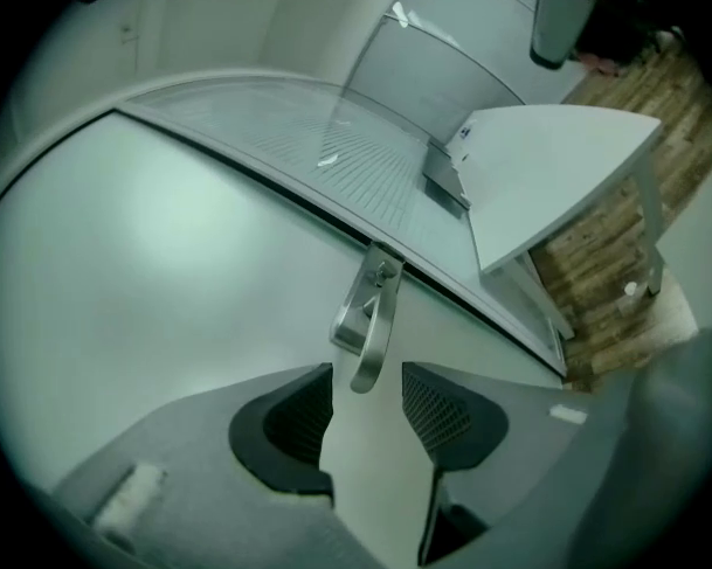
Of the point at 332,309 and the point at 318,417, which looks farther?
the point at 332,309

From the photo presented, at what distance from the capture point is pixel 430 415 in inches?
3.16

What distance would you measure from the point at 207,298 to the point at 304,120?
699 millimetres

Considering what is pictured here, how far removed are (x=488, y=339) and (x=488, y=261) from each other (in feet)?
0.646

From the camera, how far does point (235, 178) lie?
0.266 metres

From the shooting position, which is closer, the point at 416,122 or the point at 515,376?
the point at 515,376

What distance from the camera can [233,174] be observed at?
0.267 meters

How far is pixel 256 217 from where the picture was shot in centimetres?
24.6

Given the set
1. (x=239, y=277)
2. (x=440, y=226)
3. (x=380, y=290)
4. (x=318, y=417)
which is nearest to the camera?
(x=318, y=417)

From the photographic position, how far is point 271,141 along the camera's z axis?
1.136 ft

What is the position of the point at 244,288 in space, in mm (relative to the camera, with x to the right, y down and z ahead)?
(-134, 5, 194)

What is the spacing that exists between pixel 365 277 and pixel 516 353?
1.589 feet

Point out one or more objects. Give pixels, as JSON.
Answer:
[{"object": "handle", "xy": [367, 324]}]

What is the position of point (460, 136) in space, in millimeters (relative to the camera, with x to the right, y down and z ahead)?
(956, -1381, 1182)

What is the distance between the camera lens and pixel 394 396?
0.203m

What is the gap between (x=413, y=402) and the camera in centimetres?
9.8

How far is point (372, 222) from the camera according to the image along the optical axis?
0.308 metres

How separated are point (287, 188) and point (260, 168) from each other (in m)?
0.070
